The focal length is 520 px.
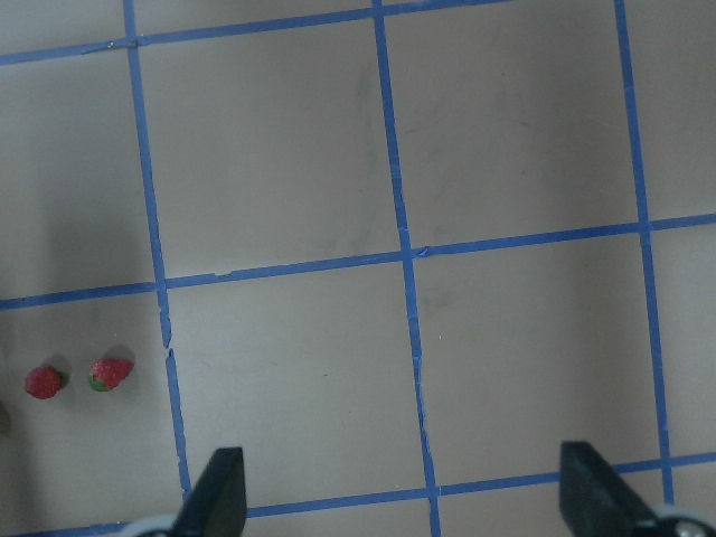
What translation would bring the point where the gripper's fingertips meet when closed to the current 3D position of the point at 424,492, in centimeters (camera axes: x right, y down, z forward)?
(5.2, 16.2, 35.2)

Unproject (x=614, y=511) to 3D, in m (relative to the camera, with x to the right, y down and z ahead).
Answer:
(0.056, 0.053, 0.113)

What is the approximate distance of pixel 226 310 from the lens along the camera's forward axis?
0.507 m

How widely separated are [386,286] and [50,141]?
355mm

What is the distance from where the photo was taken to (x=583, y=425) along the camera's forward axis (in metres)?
0.511

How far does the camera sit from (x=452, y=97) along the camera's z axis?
0.502m

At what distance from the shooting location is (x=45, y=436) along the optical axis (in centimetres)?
50.9

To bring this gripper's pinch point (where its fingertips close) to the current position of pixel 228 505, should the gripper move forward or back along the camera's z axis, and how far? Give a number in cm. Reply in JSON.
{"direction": "back", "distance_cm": 3.1}

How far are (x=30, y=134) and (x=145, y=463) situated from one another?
0.340 meters

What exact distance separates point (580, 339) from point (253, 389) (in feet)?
1.064

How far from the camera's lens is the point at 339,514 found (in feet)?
1.685

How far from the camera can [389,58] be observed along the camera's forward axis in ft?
1.642

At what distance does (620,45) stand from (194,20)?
41.2cm

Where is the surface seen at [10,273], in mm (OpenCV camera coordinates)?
(-341, 3, 505)

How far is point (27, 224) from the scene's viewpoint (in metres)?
0.504

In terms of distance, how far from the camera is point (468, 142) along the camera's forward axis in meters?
0.503

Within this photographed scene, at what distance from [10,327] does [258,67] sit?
1.152 feet

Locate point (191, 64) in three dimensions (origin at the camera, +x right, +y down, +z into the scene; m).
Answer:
(-0.162, -0.199, 0.500)

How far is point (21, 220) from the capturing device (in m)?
0.503

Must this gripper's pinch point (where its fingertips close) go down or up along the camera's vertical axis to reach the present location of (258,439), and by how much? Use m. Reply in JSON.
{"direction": "down", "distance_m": 0.108}

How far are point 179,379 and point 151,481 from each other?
0.105m

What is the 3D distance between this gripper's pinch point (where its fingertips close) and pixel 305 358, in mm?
355
